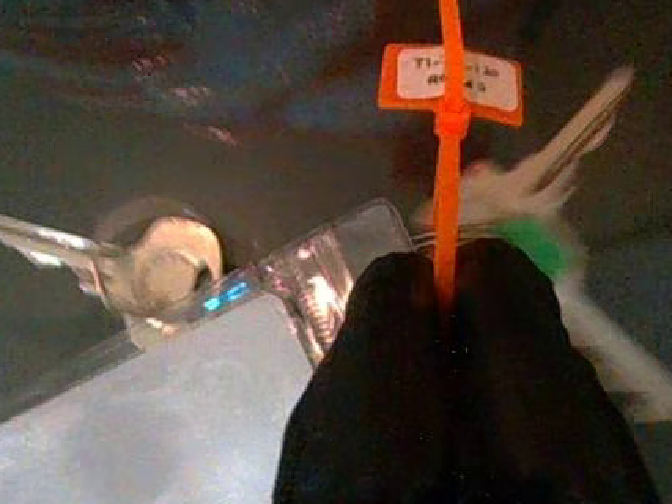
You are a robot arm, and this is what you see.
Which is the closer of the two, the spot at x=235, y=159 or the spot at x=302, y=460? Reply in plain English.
In the depth comparison of the spot at x=235, y=159 and the spot at x=302, y=460, the closer one is the spot at x=302, y=460.
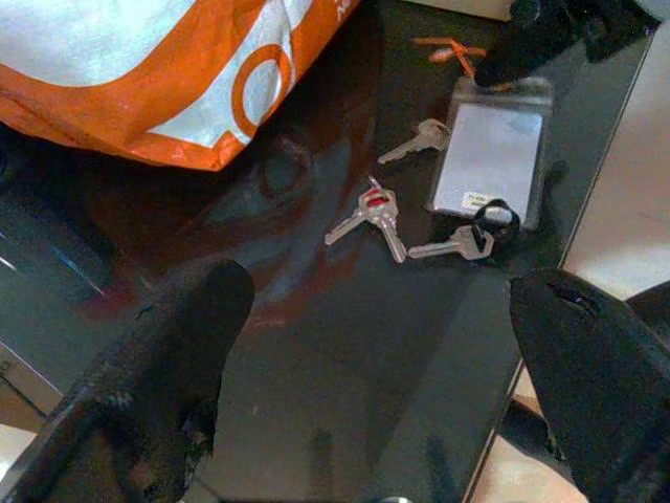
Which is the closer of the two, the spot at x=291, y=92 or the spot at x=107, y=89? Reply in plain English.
In the depth comparison of the spot at x=291, y=92 and the spot at x=107, y=89, the closer one is the spot at x=107, y=89.
